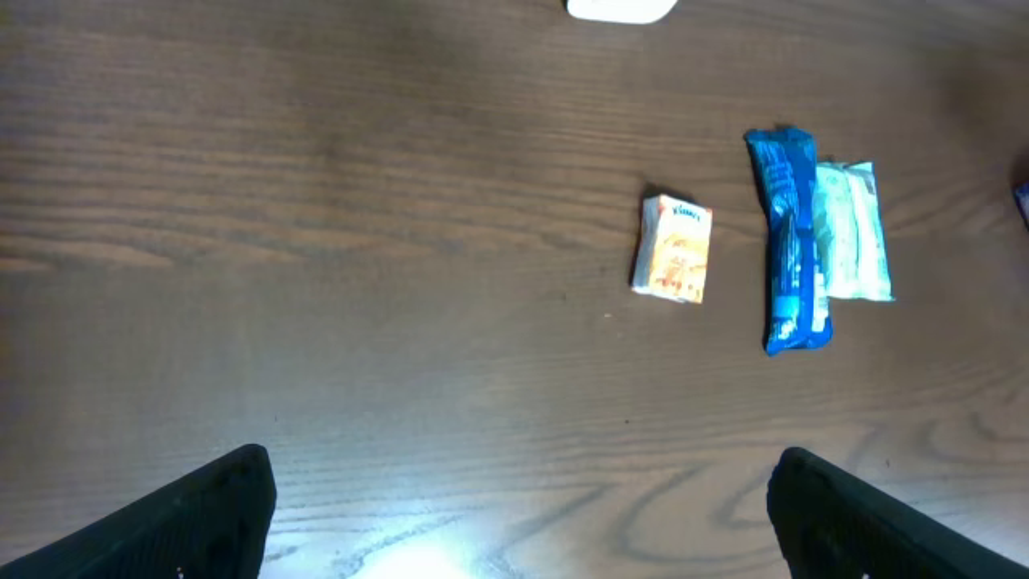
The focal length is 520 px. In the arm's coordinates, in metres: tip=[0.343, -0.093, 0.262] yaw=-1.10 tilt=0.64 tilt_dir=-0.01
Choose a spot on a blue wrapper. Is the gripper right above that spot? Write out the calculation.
Blue wrapper: at (783, 153)
Spot straight below the gripper: (385, 377)
Offset right in the picture ≈ 0.322 m
Offset up in the picture ≈ 0.186 m
Picture right, in the arm's axes = (cos(yaw), sin(yaw)) = (cos(-1.10), sin(-1.10)) = (0.454, -0.891)
Picture up, in the arm's axes = (-sin(yaw), cos(yaw)) = (0.891, 0.454)
Move = offset right * picture right + offset up * picture up = 0.322 * (0.454, -0.891) + 0.186 * (0.891, 0.454) = (0.312, -0.202) m
Target = tip + move = (0.343, -0.093) + (0.312, -0.202) = (0.655, -0.295) m
Length of the move = sqrt(0.312^2 + (-0.202)^2) = 0.372 m
Lined up (within 0.02 m)? 0.372 >= 0.02, so no
